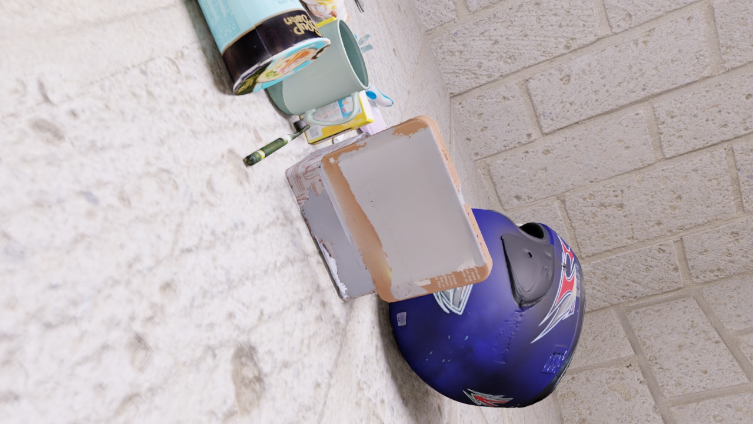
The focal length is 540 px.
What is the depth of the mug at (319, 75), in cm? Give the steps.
Edges: (266, 90), (361, 52)
Physical size across the line of sight ~ 12.1 cm
Apparent size = sqrt((361 - 266)**2 + (90 - 52)**2) = 102 px
Depth = focal length * physical size / apparent size = 540 * 12.1 / 102 = 64.1 cm
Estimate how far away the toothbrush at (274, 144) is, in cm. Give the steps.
Edges: (245, 165), (305, 122)
Physical size across the line of sight ~ 8.3 cm
Apparent size = sqrt((305 - 245)**2 + (165 - 122)**2) = 74 px
Depth = focal length * physical size / apparent size = 540 * 8.3 / 74 = 60.6 cm
